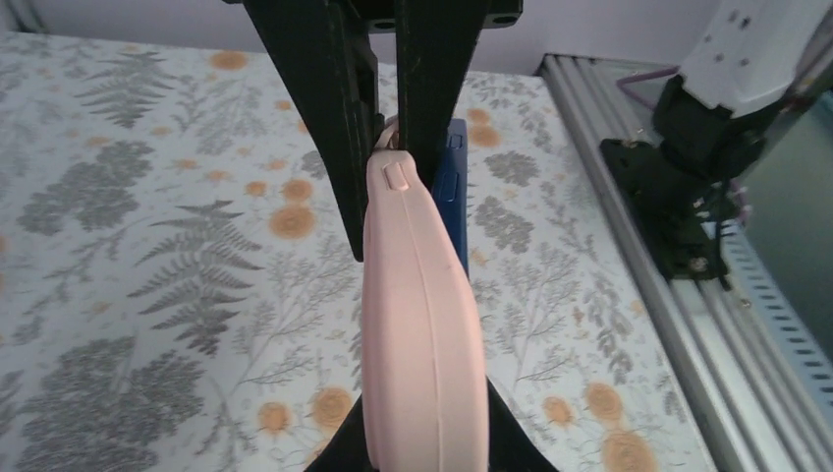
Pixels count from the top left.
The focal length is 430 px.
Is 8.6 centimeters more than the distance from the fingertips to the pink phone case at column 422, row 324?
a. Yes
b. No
a
